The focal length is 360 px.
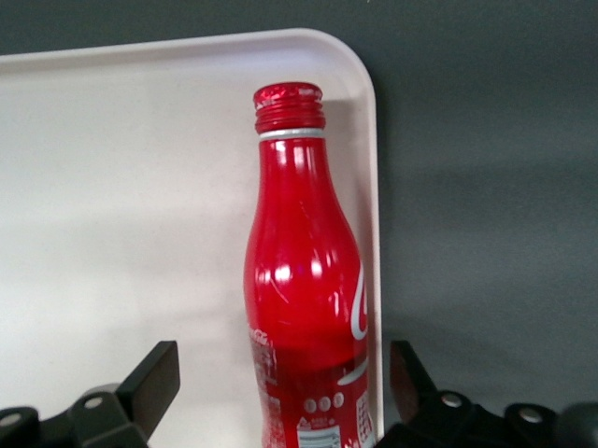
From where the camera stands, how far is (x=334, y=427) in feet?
0.484

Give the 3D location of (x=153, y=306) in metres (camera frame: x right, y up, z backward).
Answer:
(-0.082, -0.045, -0.197)

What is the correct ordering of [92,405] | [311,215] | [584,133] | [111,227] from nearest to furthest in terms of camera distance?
[92,405] → [311,215] → [584,133] → [111,227]

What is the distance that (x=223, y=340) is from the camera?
19.5cm

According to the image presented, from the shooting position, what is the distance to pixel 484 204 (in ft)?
0.579

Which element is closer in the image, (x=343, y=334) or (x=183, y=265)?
(x=343, y=334)

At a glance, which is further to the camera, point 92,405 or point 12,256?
point 12,256

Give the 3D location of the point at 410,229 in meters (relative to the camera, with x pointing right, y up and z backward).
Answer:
(0.054, -0.002, -0.181)

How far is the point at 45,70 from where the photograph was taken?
0.186 meters

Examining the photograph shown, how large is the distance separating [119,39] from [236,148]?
0.082m

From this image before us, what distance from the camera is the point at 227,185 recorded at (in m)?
0.185

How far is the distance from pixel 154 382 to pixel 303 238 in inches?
2.81

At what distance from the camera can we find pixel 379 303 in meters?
0.180

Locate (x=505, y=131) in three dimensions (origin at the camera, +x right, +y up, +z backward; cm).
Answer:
(9.7, 4.5, -17.2)

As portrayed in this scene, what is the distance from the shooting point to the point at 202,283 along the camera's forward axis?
192 millimetres

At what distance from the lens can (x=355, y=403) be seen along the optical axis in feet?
0.500

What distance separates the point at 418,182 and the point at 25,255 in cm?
21.7

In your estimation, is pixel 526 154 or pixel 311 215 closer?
pixel 311 215

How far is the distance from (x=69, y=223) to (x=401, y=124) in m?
0.184

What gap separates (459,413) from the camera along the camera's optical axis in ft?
0.294

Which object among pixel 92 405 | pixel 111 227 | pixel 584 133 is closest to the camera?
pixel 92 405

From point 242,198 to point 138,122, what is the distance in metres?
0.067

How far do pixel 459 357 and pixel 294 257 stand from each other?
11.3 cm
